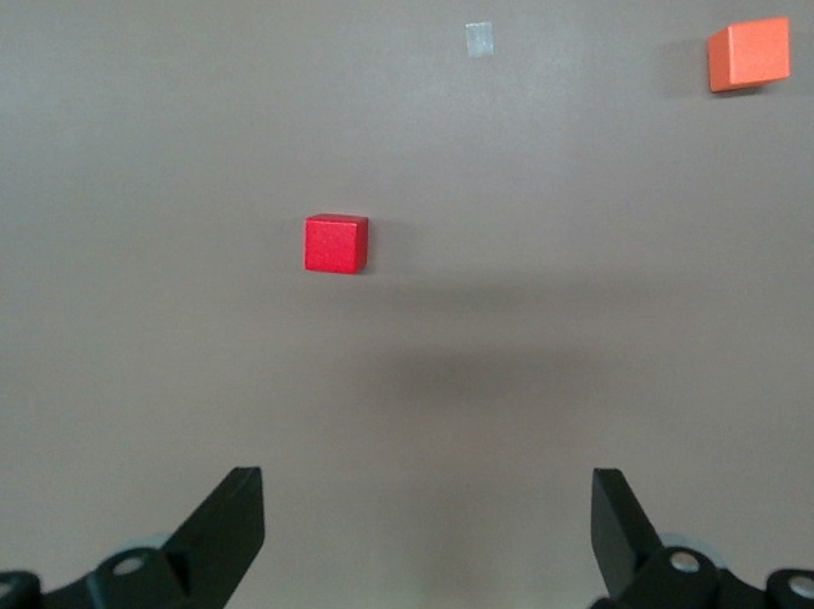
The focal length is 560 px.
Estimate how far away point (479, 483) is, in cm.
59.7
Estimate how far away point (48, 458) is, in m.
0.621
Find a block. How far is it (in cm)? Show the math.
Position in the image: (750, 52)
Endpoints: (745, 21), (754, 85)
Apparent span = sqrt((754 - 745)^2 + (85 - 21)^2) = 65 px
Real span ≈ 5.4 cm
Depth = focal length * real span / apparent span = 560 * 5.4 / 65 = 46.5 cm
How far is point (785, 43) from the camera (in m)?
0.469
